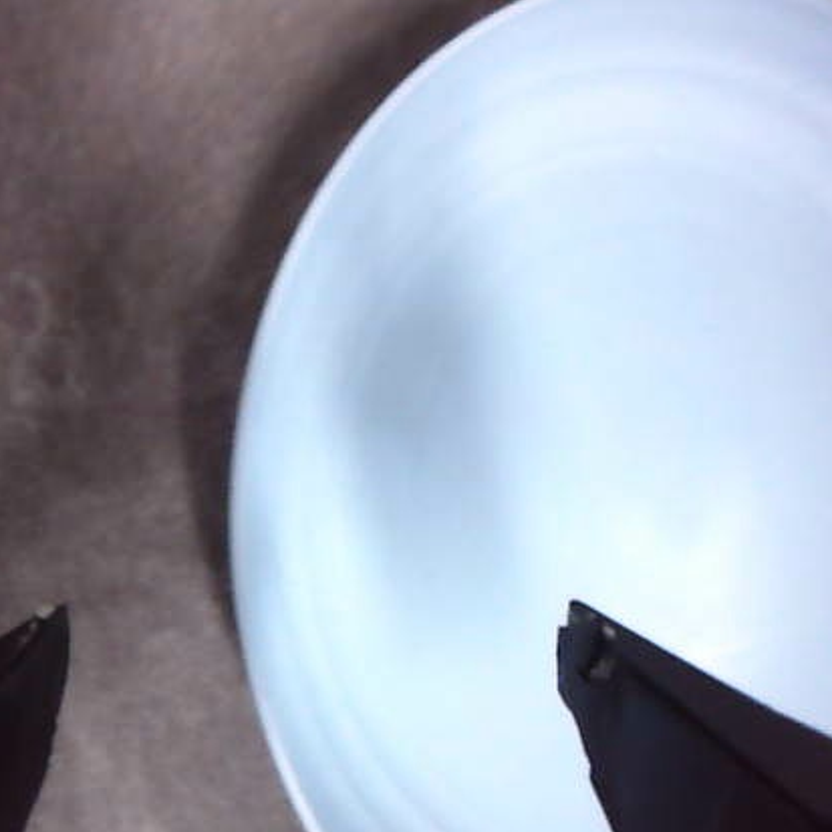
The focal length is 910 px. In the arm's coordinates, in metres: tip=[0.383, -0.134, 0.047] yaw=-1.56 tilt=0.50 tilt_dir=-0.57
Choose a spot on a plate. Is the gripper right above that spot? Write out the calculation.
Plate: pixel (603, 327)
Where the gripper would land: (270, 613)
Gap right in the image: about 0.066 m
Gap up in the image: about 0.052 m
Image right, in the arm's axes = (cos(yaw), sin(yaw)) = (cos(-1.56), sin(-1.56)) = (0.011, -1.000)
Image up, in the arm's axes = (-sin(yaw), cos(yaw)) = (1.000, 0.011)
Move = gap right * image right + gap up * image up = 0.066 * (0.011, -1.000) + 0.052 * (1.000, 0.011) = (0.053, -0.065) m
New position = tip + move = (0.383, -0.134) + (0.053, -0.065) = (0.436, -0.199) m
Distance to move = sqrt(0.053^2 + (-0.065)^2) = 0.084 m
Lined up (within 0.02 m)? 0.084 >= 0.02, so no
